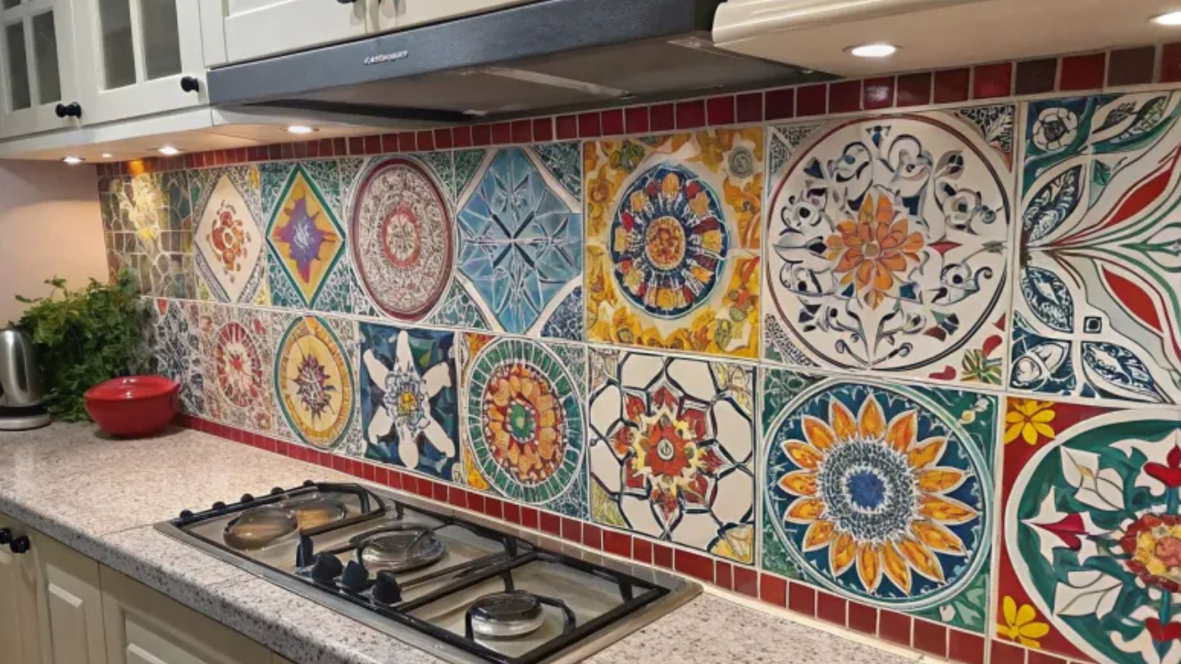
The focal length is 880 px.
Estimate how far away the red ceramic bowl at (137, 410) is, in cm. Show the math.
Edges: (85, 409), (177, 403)
Real size ~ 21.8 cm
Size in pixels = sqrt((177 - 85)**2 + (409 - 403)**2) = 92 px
Distance = focal length * real size / size in pixels = 880 * 21.8 / 92 = 208.5 cm
